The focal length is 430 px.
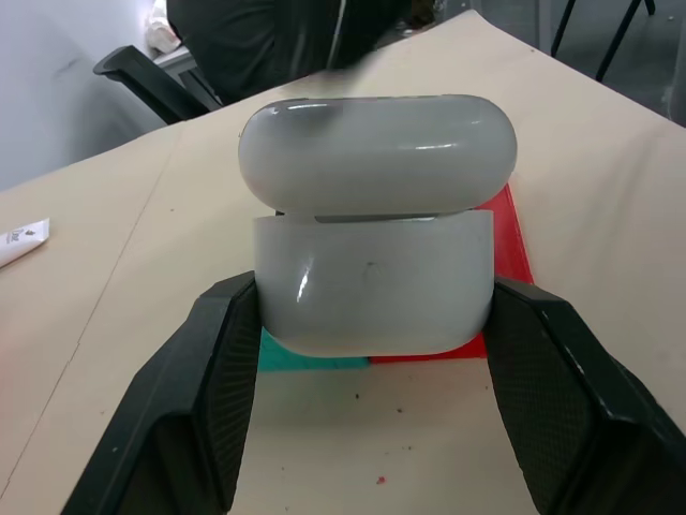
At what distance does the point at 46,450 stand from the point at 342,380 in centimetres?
17.7

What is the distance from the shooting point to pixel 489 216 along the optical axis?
8.7cm

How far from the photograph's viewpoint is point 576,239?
21.3 centimetres

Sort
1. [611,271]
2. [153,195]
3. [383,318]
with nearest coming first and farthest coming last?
1. [383,318]
2. [611,271]
3. [153,195]

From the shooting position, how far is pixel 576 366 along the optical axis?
62 mm

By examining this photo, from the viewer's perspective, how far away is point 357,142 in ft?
0.248

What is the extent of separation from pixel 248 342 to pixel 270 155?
0.036 metres

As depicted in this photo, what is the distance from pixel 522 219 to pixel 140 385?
0.719 feet

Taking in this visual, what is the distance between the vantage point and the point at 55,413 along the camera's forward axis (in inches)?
9.80

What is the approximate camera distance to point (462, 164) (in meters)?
0.076

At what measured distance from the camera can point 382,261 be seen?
0.267 ft

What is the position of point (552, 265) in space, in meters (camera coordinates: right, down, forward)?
(0.102, 0.003, 0.204)

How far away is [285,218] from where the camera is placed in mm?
84

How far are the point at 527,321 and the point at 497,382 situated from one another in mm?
20

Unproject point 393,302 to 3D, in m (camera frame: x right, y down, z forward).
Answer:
(0.010, 0.008, 0.082)

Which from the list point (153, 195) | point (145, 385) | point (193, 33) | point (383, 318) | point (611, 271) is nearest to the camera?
point (145, 385)

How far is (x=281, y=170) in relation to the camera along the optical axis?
0.253 ft

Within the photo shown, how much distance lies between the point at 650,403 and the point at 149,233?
409 millimetres

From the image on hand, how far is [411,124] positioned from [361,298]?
3.4 centimetres

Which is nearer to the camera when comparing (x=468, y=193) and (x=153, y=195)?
(x=468, y=193)

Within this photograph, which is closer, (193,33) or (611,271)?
(611,271)

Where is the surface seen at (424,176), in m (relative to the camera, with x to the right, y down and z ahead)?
(0.015, -0.015, 0.077)

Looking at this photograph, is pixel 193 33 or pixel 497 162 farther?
pixel 193 33
